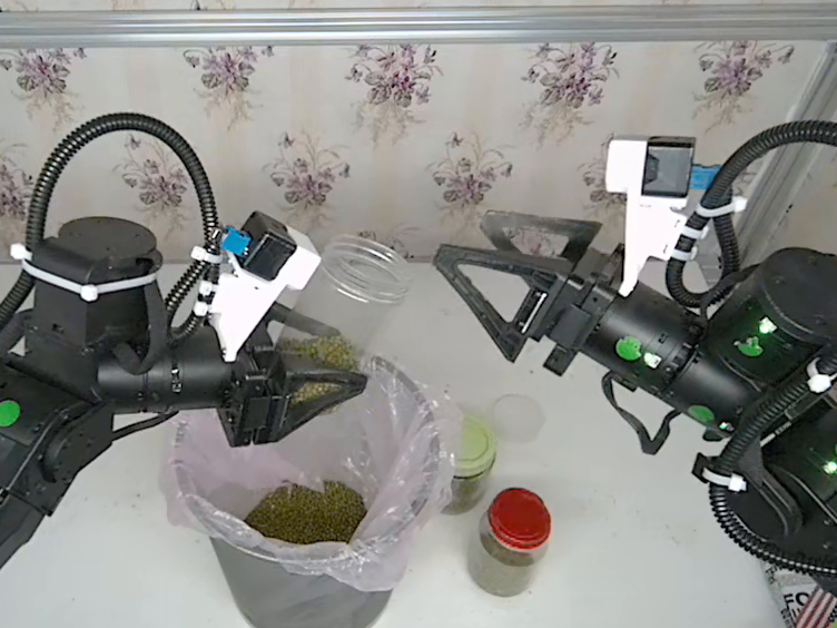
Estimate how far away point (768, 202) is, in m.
1.171
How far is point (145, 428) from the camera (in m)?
0.572
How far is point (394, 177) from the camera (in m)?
1.168
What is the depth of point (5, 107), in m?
1.068
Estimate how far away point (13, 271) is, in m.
1.237
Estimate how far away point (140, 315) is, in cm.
49.3
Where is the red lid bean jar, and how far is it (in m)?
(515, 526), 0.823 m
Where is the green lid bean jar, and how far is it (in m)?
(478, 454), 0.895 m
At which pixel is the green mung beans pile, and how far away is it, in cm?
(322, 510), 92.5 cm
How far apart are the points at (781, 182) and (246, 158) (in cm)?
75.5
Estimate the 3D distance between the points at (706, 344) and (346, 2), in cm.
67.5
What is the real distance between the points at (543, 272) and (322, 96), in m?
0.693
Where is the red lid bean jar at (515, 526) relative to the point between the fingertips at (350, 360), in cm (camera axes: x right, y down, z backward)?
17.3, 17.3, -22.2
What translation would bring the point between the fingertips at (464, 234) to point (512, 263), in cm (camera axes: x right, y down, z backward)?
1.7, 2.5, 6.5
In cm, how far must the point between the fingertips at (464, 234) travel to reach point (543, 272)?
9.0
